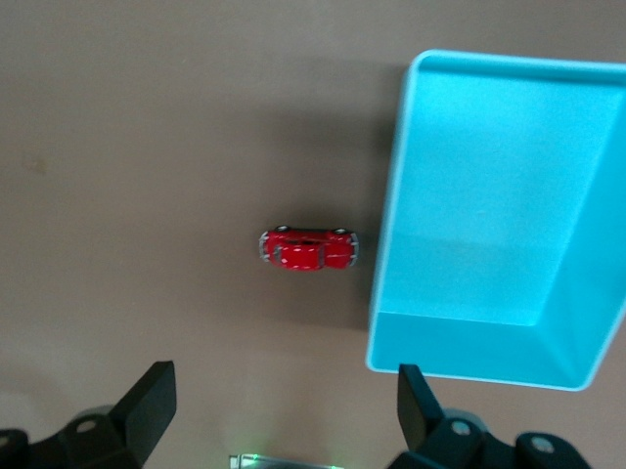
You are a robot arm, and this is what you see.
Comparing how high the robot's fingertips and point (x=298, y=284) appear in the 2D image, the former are lower.
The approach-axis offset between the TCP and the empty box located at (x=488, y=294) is 0.30 m.
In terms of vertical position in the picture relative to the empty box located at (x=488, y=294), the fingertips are further down.
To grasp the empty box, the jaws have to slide right.
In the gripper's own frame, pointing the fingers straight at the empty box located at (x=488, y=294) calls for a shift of 0.23 m to the right and 0.05 m down.
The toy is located 0.26 m from the end effector's fingertips.
